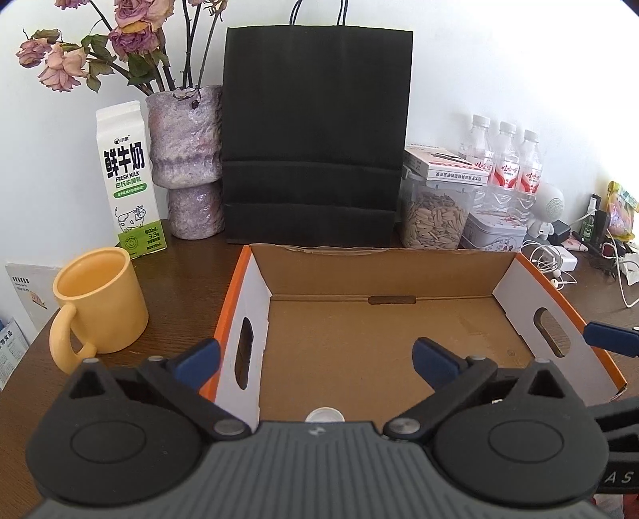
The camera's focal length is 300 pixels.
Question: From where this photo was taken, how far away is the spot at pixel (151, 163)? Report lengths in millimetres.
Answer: I'd estimate 377 millimetres.

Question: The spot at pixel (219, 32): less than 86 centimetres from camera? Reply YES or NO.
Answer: YES

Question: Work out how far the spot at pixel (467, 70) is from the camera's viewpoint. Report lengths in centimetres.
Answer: About 39.0 centimetres from the camera.

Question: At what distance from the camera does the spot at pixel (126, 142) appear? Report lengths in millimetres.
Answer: Estimated at 317 millimetres.

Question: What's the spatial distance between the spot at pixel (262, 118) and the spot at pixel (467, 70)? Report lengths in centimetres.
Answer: Approximately 36.7 centimetres.

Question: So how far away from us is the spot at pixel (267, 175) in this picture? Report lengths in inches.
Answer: Roughly 15.8 inches from the viewpoint.

